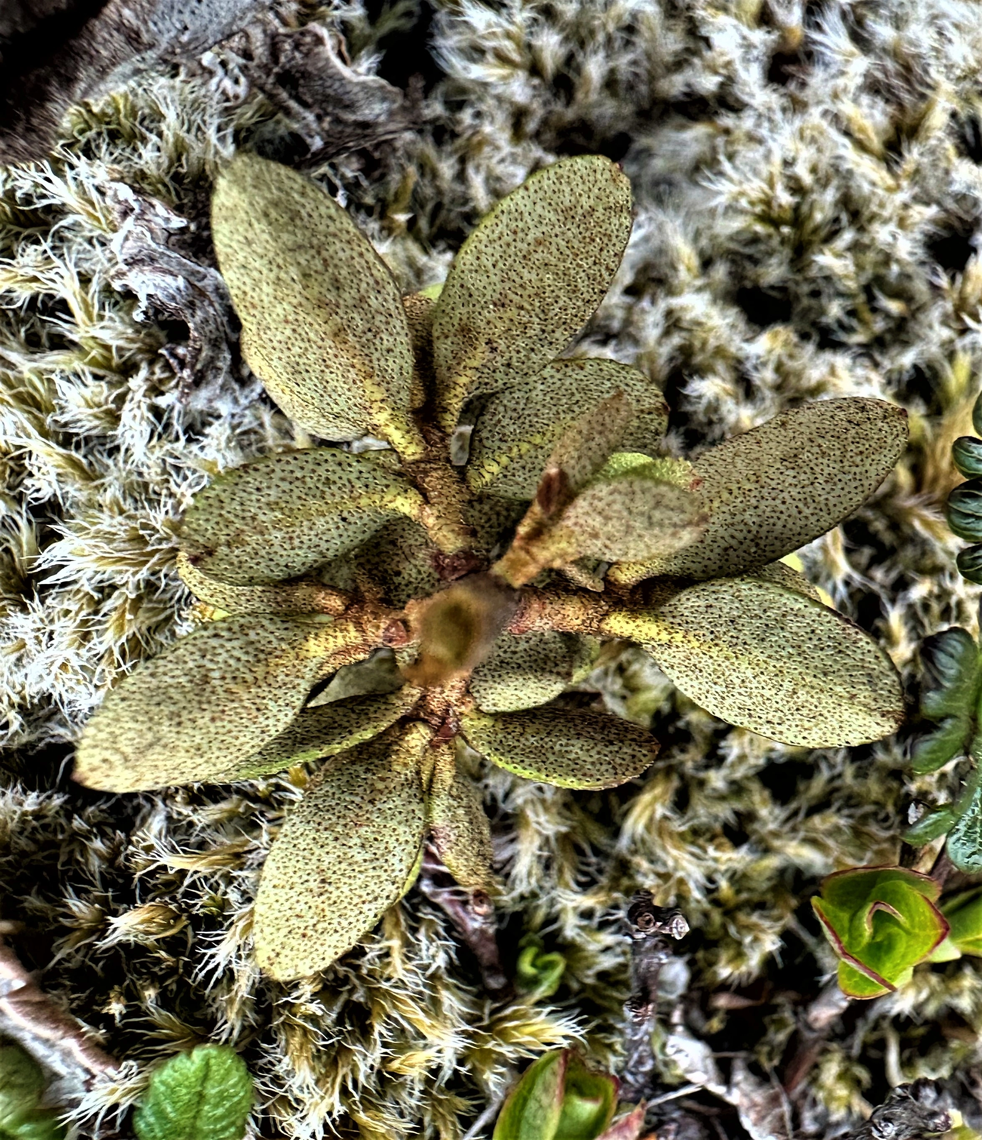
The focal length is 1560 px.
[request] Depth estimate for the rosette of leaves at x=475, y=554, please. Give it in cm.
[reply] Roughly 9.9 cm
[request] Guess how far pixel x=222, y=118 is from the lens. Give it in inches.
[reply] Roughly 4.7 in
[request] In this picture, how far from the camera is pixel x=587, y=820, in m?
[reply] Roughly 0.125 m
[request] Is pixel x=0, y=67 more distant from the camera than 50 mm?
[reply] Yes
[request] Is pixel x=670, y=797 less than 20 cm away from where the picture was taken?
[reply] Yes
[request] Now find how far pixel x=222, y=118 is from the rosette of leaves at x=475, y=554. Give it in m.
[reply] Roughly 0.043 m
